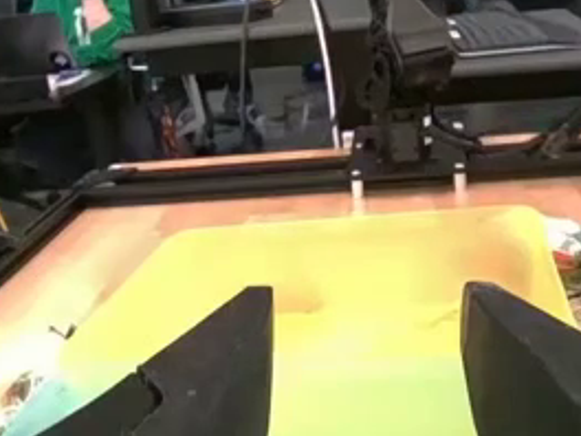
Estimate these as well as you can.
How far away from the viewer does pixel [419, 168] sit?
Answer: 74.6 centimetres
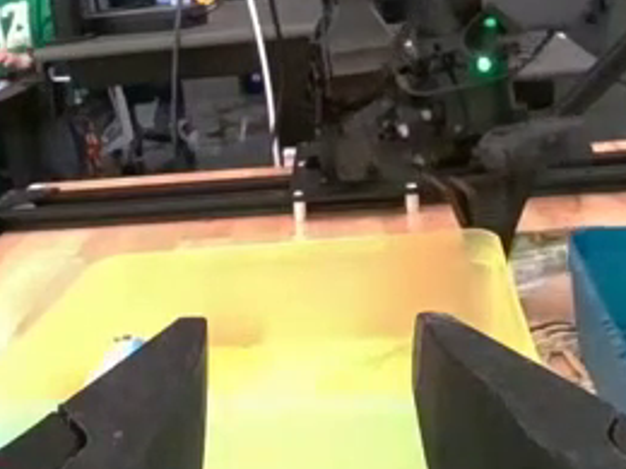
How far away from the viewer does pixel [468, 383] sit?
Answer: 8.8 centimetres
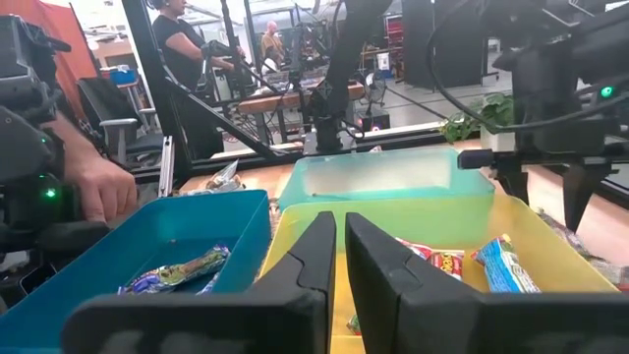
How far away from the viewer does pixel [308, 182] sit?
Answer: 56.2 centimetres
